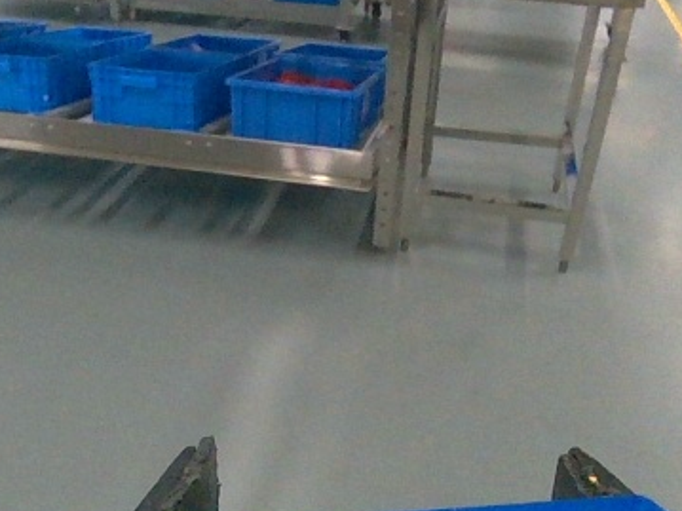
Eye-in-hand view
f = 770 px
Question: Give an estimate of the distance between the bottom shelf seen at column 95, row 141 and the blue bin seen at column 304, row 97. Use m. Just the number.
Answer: 0.601

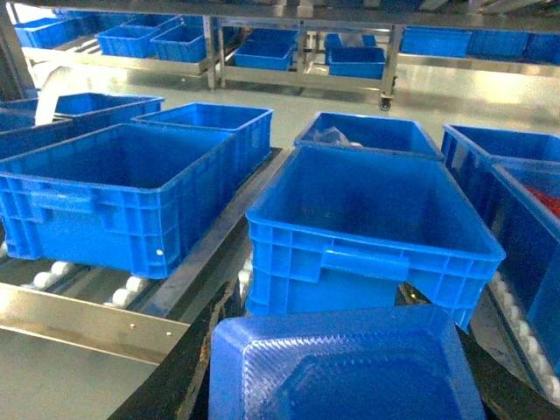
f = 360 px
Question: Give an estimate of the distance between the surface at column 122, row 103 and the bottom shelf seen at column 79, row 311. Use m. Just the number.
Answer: 1.068

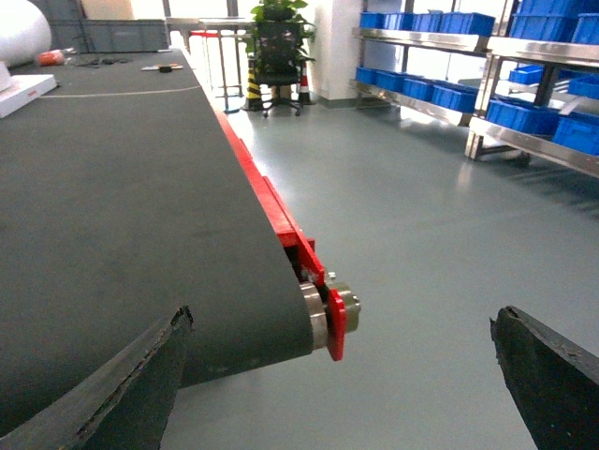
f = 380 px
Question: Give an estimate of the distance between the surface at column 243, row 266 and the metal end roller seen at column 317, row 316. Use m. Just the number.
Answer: 0.117

